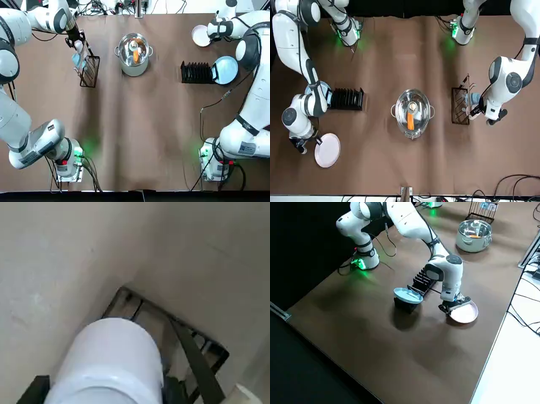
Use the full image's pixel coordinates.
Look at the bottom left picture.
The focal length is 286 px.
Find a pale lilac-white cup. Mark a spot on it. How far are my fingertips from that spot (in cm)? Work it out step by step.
Where the fingertips would meet: at (108, 389), depth ≈ 15.6 cm
Pale lilac-white cup: at (106, 359), depth ≈ 13.7 cm
Forward = object depth − fingertip depth = 13.7 − 15.6 = -1.9 cm
Right of the fingertips ≈ 0.0 cm
Down from the fingertips ≈ -2.0 cm
Total distance = √(forward² + right² + down²) = √((-1.9)² + 0.0² + (-2.0)²) = 2.8 cm
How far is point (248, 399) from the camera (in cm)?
12.5
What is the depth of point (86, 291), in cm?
29.6
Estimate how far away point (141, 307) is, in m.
0.298
